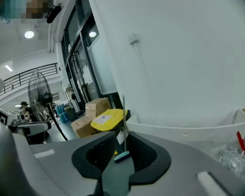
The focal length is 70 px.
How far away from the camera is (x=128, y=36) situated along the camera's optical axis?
0.522 metres

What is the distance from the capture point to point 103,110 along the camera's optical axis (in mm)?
1173

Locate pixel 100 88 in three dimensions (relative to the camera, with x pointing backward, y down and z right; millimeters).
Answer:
(-1692, -232, -548)

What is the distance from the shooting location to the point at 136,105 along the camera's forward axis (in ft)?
2.513

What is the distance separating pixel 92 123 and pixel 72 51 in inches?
105.75

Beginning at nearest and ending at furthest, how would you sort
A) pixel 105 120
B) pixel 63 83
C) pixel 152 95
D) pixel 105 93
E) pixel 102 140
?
pixel 102 140 → pixel 152 95 → pixel 105 120 → pixel 105 93 → pixel 63 83

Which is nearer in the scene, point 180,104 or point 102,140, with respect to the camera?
point 102,140

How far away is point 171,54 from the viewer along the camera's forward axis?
40.3 cm

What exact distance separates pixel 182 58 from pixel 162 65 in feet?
0.515

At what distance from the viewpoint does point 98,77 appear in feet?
5.248

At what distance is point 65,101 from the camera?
3.532 meters

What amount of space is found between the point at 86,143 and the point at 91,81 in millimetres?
1997

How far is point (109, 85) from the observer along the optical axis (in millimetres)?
1467

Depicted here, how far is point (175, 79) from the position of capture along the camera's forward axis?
0.451 meters

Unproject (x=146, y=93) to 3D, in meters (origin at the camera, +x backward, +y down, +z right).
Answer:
(-0.645, -0.044, 0.222)

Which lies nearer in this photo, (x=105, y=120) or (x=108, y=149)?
(x=108, y=149)

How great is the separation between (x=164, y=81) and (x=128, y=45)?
1.514ft

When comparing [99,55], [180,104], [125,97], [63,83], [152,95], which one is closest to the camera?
[180,104]

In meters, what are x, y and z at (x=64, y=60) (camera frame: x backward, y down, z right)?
(-2.984, -2.042, -3.160)

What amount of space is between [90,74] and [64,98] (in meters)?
4.252

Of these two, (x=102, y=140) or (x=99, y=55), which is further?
(x=99, y=55)

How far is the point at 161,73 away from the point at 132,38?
0.398 meters

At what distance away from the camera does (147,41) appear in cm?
46.5
